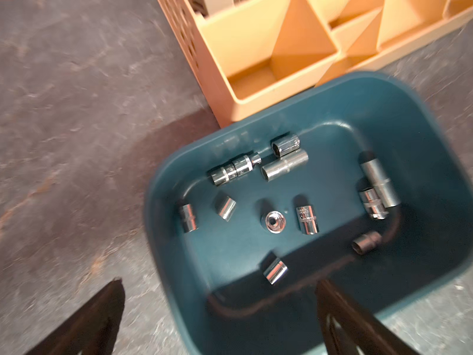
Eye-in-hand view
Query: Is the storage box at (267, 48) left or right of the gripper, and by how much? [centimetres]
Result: Best guess: 5.0 cm to the right.
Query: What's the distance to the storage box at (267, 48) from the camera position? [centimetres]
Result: Looks like 20.6 cm.
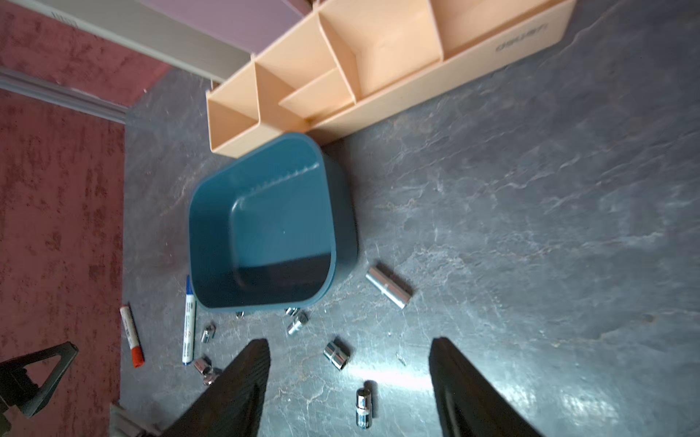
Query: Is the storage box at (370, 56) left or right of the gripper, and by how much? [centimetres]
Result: Best guess: 2.3 cm to the right.
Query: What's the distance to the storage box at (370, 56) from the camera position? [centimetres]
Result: Looks like 24.4 cm.
